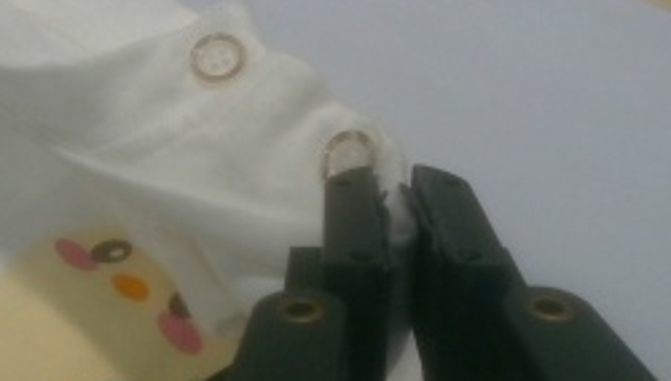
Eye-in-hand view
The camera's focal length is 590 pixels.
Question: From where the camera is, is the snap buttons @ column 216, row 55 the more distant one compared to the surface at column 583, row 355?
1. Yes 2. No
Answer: 1

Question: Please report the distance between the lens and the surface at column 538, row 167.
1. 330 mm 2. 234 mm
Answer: 2

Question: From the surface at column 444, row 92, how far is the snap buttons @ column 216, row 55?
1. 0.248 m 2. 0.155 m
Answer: 2

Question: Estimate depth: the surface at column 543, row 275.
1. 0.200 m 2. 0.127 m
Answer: 1

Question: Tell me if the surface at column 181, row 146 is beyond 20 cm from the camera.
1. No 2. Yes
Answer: 1

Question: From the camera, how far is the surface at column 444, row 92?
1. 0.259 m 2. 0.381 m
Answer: 1

